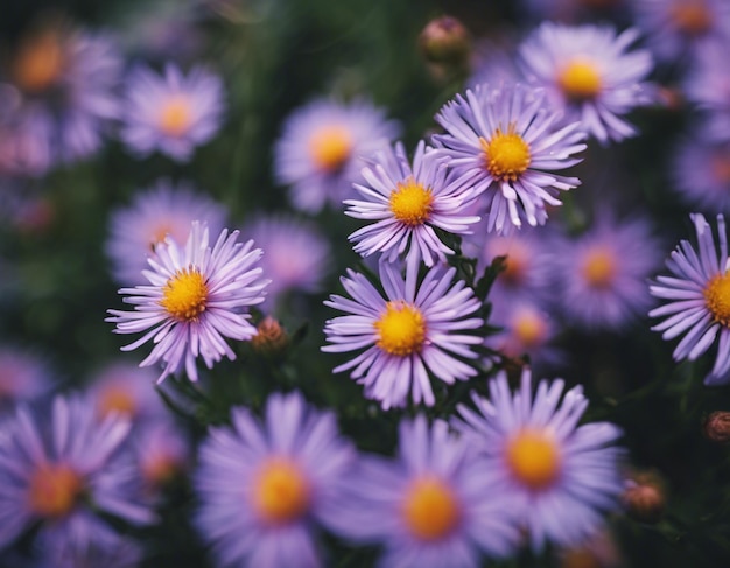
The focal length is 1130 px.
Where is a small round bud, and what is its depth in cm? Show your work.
Pixel: (446, 41)
Edges: (421, 32), (470, 49)
Span in pixels = sqrt((470 - 421)^2 + (49 - 32)^2) = 52 px
Actual span: about 1.1 cm
Depth = focal length * actual span / span in pixels = 1130 * 1.1 / 52 = 23.9 cm
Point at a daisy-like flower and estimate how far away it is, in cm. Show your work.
Pixel: (547, 456)
Edges: (491, 381), (598, 528)
Span in pixels = sqrt((598 - 491)^2 + (528 - 381)^2) = 182 px
Actual span: about 2.8 cm
Depth = focal length * actual span / span in pixels = 1130 * 2.8 / 182 = 17.4 cm
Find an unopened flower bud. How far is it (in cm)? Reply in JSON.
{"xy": [644, 498], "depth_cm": 19.4}
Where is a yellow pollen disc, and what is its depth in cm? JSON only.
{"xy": [430, 509], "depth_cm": 16.4}
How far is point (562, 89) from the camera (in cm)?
23.0
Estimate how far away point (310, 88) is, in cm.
32.5
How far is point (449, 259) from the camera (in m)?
0.192
